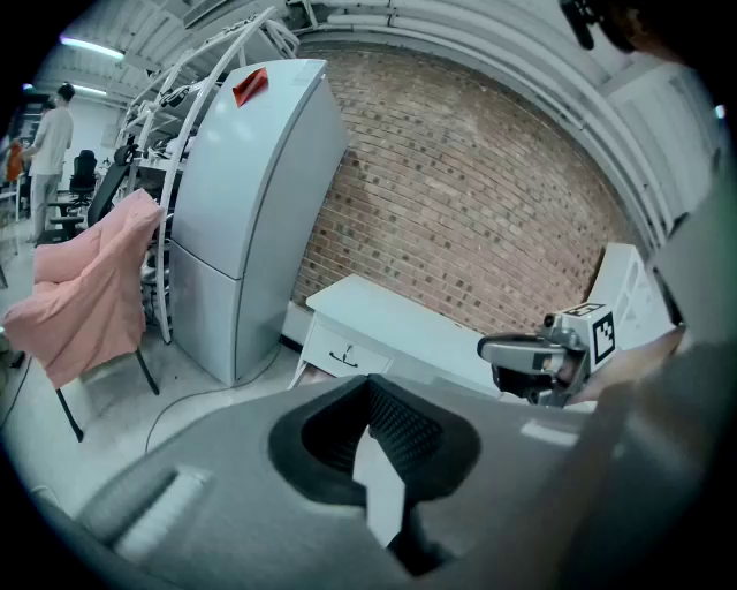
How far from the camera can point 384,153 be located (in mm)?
907

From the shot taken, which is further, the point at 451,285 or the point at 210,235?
the point at 451,285

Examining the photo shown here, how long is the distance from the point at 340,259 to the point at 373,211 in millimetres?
373

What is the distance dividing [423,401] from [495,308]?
4.268ft

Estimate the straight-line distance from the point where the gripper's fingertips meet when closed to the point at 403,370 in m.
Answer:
0.554

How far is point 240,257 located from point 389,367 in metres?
0.671

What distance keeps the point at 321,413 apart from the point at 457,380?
617 mm

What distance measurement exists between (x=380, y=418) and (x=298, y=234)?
97.3 cm

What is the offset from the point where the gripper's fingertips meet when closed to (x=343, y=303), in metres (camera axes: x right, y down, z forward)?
(-0.100, -0.008, 0.539)

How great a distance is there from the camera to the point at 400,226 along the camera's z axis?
3.323 feet

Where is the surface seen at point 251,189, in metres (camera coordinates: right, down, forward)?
(-0.382, -0.335, 0.458)

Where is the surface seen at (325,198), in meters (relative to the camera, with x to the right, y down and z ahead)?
(-0.276, -0.601, 1.028)

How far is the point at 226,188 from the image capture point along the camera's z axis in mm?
463

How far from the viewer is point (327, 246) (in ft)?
3.620

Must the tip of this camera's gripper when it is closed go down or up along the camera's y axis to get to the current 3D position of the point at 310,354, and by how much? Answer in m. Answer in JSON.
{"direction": "down", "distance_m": 0.198}

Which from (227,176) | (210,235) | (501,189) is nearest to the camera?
(227,176)

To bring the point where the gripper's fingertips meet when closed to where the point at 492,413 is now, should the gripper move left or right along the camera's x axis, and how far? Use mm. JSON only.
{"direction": "right", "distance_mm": 45}

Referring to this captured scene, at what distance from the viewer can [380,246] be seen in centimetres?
105.6

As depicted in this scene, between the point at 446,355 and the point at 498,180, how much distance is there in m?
1.112

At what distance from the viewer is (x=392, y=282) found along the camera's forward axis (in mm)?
1102

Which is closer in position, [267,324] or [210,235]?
[210,235]

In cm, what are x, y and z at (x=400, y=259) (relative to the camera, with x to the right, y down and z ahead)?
(20.0, -19.9, 106.0)

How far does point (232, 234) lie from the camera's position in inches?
19.96

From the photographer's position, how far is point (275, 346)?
124.1 cm

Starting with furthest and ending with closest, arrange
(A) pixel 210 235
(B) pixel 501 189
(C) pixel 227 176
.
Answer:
(B) pixel 501 189
(A) pixel 210 235
(C) pixel 227 176

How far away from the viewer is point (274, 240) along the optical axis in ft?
2.312
